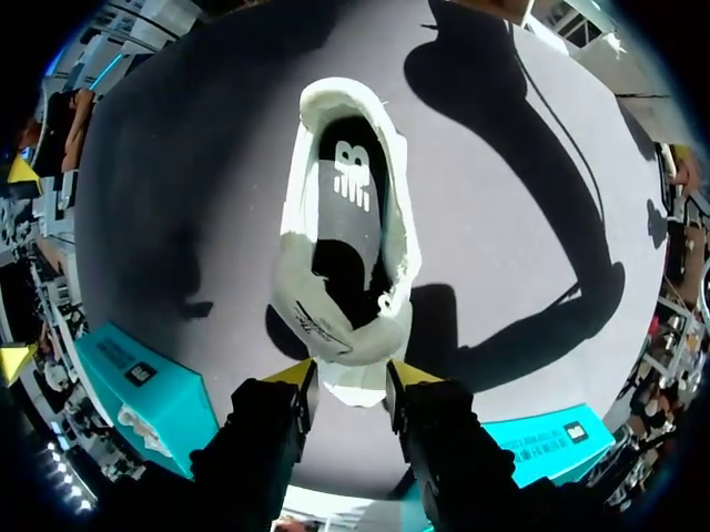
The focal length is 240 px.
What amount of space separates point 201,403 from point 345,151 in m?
0.44

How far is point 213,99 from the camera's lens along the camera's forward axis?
0.21 metres

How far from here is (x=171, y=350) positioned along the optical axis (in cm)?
31.0

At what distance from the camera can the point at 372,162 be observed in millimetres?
175

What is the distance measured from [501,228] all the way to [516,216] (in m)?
0.03

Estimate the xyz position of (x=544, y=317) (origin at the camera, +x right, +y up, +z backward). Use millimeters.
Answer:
(249, -60, -227)

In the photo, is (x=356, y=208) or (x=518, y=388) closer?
(x=356, y=208)

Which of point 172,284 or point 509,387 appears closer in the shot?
point 509,387

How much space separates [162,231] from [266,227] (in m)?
0.19

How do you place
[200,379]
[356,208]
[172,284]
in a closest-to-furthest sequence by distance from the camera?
1. [356,208]
2. [172,284]
3. [200,379]

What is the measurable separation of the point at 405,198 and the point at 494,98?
212mm

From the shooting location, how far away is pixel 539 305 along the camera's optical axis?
22.5 cm

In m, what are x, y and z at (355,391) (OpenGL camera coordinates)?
(0.002, -0.116, -0.206)

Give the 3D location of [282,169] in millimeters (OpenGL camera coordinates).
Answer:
(-75, 110, -226)

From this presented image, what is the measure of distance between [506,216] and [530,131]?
121mm

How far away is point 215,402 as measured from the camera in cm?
32.2

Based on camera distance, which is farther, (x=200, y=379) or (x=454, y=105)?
(x=200, y=379)

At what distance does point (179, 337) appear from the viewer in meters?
0.30

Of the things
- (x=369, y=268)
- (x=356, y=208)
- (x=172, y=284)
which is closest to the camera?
(x=356, y=208)

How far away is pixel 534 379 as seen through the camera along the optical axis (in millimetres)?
247

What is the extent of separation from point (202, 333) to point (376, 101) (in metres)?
0.35

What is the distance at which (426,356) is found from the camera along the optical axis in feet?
0.83

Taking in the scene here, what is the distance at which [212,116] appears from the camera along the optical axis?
21.7cm
